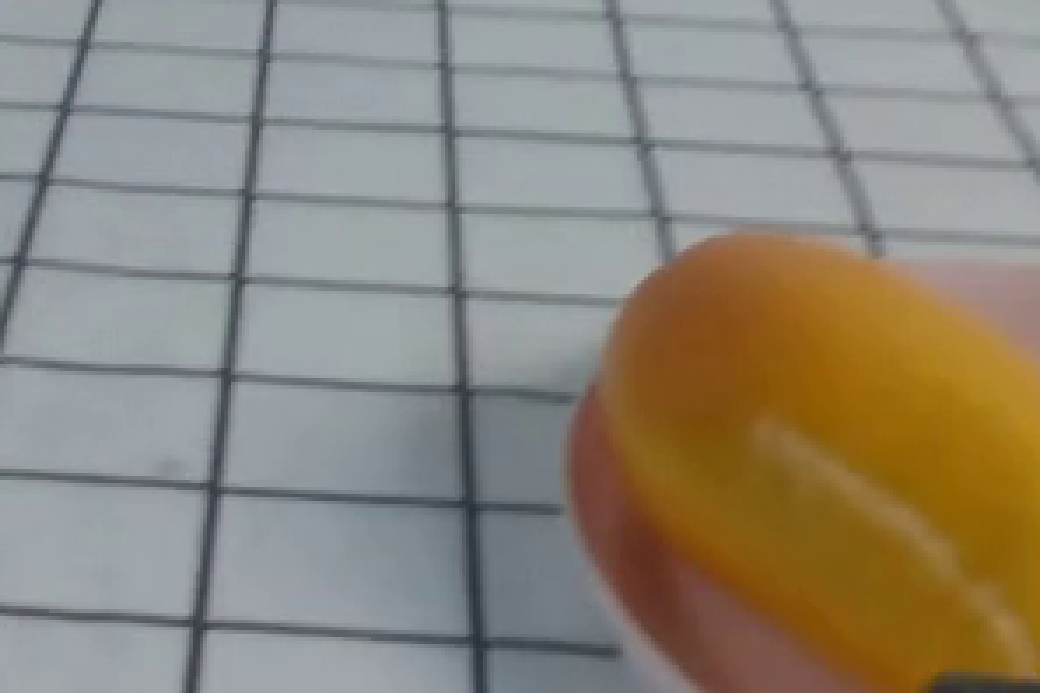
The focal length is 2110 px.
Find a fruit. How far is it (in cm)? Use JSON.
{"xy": [891, 481], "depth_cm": 31.4}
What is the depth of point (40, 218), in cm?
48.0
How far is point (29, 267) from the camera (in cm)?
46.2
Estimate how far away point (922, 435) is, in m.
0.32
